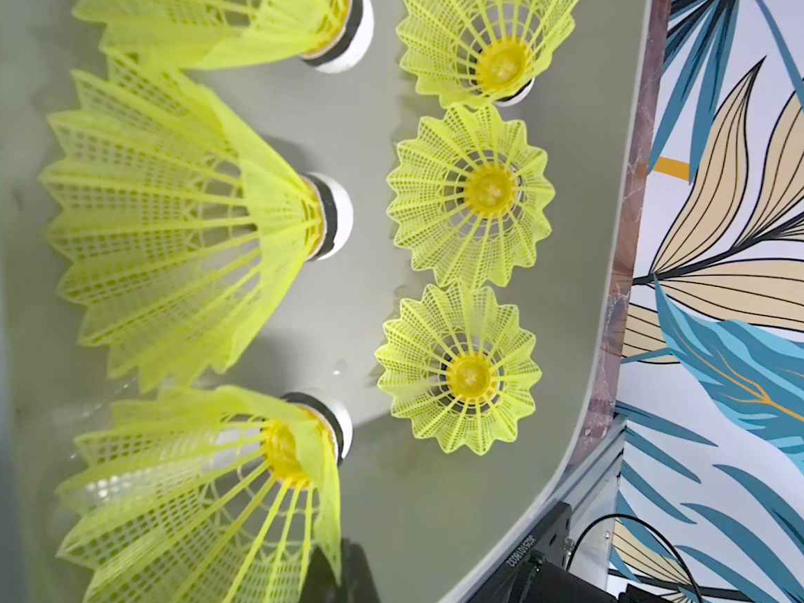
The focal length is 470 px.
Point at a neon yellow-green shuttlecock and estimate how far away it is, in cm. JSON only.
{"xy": [473, 191], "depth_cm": 20.2}
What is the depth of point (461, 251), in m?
0.201
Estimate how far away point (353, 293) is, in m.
0.185
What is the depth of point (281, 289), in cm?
12.6
